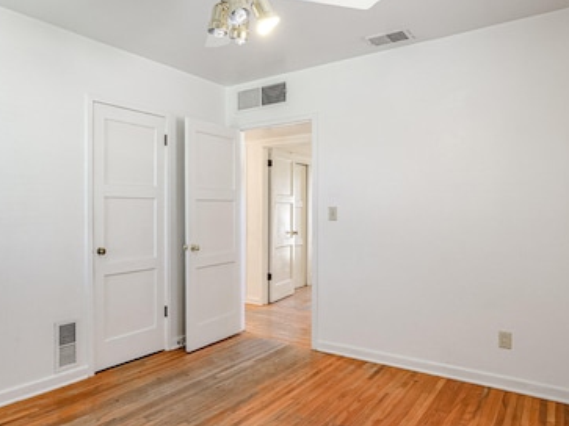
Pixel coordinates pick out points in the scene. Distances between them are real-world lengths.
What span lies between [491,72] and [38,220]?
327 cm

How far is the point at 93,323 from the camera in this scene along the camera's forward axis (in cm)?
294

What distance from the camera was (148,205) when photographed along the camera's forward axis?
3.42 metres

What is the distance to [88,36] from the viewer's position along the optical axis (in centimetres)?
290

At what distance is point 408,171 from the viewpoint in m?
3.56

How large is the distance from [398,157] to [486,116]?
2.04ft

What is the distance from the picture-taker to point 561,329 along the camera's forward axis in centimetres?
312

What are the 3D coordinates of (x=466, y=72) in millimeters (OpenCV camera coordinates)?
(1249, -1000, 3382)

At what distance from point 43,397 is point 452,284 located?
2.98 m

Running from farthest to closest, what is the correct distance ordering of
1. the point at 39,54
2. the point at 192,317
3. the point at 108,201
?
the point at 192,317
the point at 108,201
the point at 39,54

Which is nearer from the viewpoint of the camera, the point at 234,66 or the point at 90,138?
the point at 90,138

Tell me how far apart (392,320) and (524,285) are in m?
0.91

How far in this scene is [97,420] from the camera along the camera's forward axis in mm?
2313

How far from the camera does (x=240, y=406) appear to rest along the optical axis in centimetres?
266

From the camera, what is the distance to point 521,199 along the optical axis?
10.6 ft

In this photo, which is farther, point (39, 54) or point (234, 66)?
point (234, 66)

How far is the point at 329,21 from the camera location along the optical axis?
9.75 feet

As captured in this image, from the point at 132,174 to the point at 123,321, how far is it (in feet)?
3.88

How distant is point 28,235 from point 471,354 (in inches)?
126

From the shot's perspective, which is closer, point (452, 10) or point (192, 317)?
point (452, 10)

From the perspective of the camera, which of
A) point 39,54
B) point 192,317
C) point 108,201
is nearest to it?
point 39,54

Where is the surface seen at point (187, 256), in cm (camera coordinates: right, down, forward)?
(-86, 38, 364)

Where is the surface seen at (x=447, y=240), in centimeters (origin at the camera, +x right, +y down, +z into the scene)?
(115, 21, 343)
